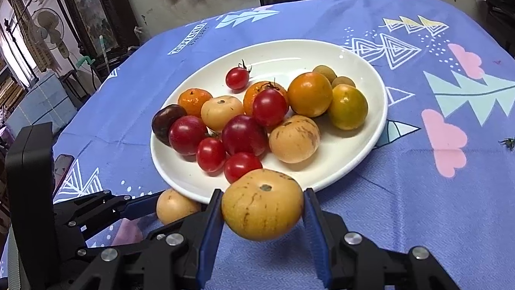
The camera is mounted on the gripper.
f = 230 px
- the spotted fruit real width: 40 mm
- measured depth of the spotted fruit: 100 mm
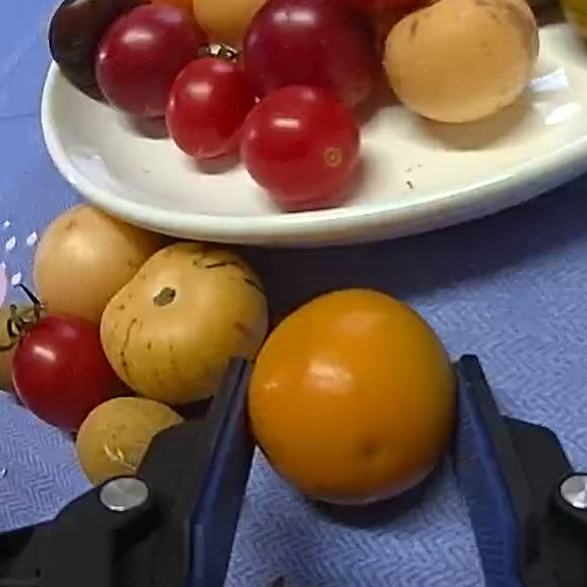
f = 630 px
- the orange fruit real width: 37 mm
- measured depth of the orange fruit: 97 mm
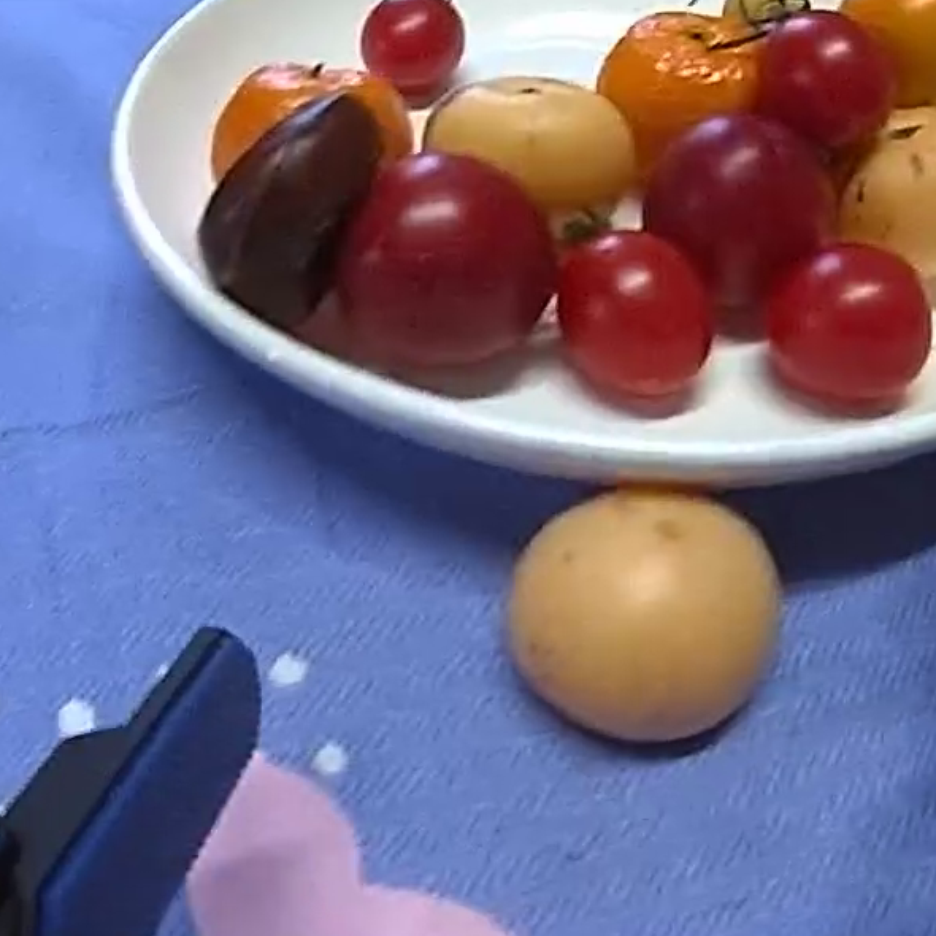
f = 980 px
- the loose tan fruit real width: 40 mm
- measured depth of the white plate: 155 mm
